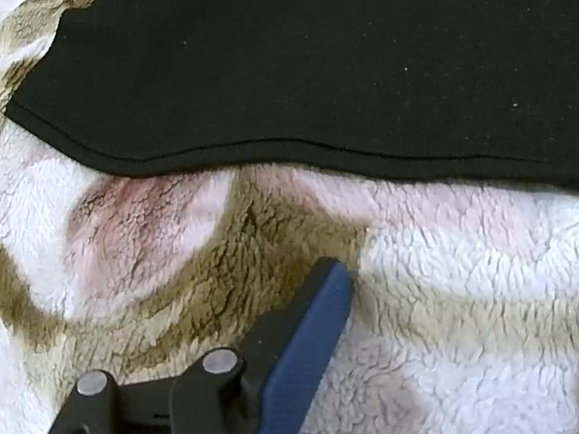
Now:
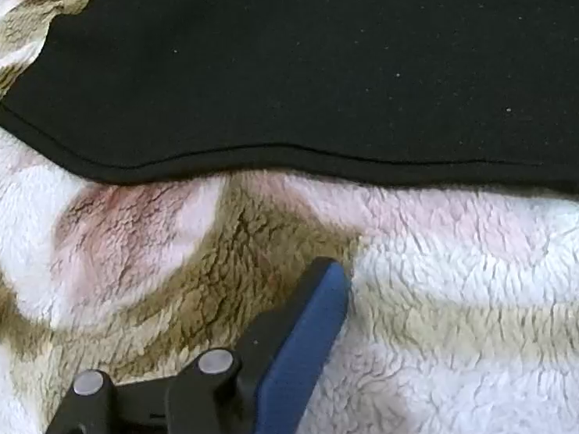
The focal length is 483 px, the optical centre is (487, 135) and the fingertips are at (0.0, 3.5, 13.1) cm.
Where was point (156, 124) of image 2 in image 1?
[167, 116]
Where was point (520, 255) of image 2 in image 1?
[523, 250]
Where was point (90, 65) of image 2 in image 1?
[100, 59]
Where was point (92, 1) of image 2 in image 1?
out of view
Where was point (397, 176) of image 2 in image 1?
[404, 171]
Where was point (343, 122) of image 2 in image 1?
[351, 113]
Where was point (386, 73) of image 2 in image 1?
[393, 67]
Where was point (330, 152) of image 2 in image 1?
[337, 147]
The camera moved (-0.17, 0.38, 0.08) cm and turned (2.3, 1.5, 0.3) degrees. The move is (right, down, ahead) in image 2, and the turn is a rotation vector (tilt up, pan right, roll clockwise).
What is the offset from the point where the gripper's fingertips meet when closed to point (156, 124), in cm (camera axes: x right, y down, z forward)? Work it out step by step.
In image 1: (167, 116)
Lens distortion: noticeable, but triangulation still works here
Without the rotation = (167, 116) rotated by (-2.3, -1.5, -0.3) degrees = (149, 137)
Parallax in y = 137 - 124 = 13 px
Pixels from centre = 137 - 135 = 2 px
Depth = (focal length * move down - pixels from centre * move ahead) / parallax = (483 * 0.38 - 2 * 0.08) / 13 = (183.54 - 0.16) / 13 = 183.38 / 13 = 14.1 cm
Right of the camera ~ -11.7 cm
Down from the camera ~ -0.4 cm
From the fingertips = (right, down, depth) - fingertips = (-11.7, -0.4, 14.1) - (0.0, 3.5, 13.1) = (-11.7, -3.9, 1.0) cm
Between the fingers? no
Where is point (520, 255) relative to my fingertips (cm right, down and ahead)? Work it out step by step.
In image 1: (523, 250)
Lens distortion: small
Without the rotation = (523, 250) rotated by (-2.3, -1.5, -0.3) degrees = (511, 270)
Parallax in y = 270 - 255 = 15 px
Pixels from centre = 270 - 135 = 135 px
Depth = (focal length * move down - pixels from centre * move ahead) / parallax = (483 * 0.38 - 135 * 0.08) / 15 = (183.54 - 10.8) / 15 = 172.74 / 15 = 11.5 cm
Right of the camera = (x - centre x) * depth / focal length = (520 - 487) * 11.5 / 483 = 0.8 cm
Down from the camera = (y - centre y) * depth / focal length = (255 - 135) * 11.5 / 483 = 2.9 cm
From the fingertips = (right, down, depth) - fingertips = (0.8, 2.9, 11.5) - (0.0, 3.5, 13.1) = (0.8, -0.6, -1.6) cm
Between the fingers? yes
